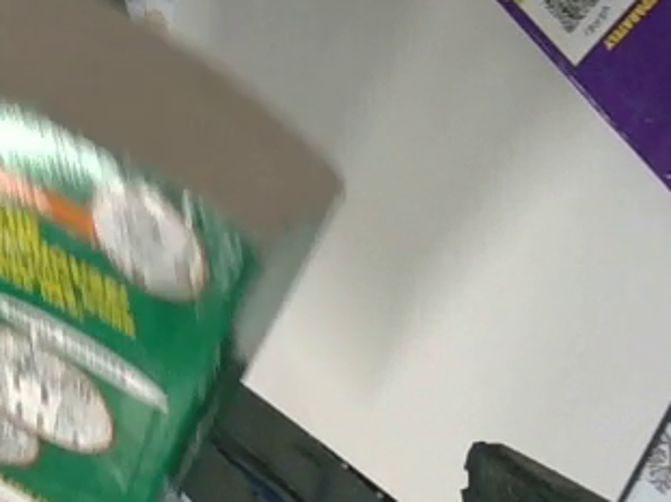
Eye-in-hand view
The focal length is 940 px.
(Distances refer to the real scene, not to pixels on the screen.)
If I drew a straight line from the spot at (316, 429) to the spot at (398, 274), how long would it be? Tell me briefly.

Approximately 4.0 inches.

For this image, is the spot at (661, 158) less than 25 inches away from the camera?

Yes

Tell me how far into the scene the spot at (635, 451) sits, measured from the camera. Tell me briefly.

Somewhere near 12.7 inches.

